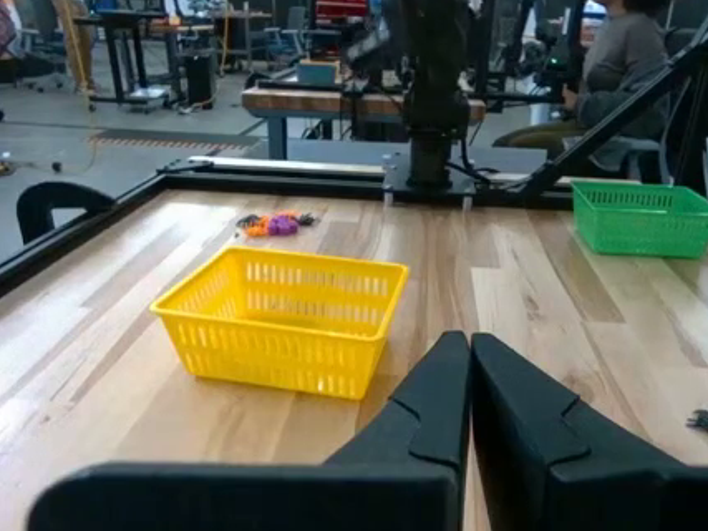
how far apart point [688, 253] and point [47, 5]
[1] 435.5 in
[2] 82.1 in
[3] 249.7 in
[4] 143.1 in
[3] 249.7 in
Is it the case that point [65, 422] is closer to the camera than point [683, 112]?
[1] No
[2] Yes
[2] Yes
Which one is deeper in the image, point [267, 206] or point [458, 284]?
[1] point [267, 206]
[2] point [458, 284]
[1] point [267, 206]
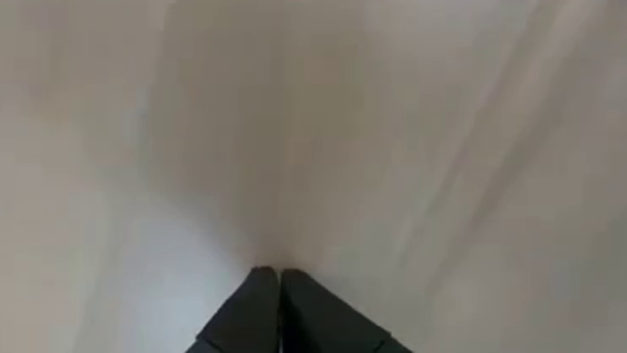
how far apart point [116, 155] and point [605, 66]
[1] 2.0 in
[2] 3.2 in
[2] 3.2 in
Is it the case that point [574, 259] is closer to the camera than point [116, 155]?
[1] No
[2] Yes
[1] No
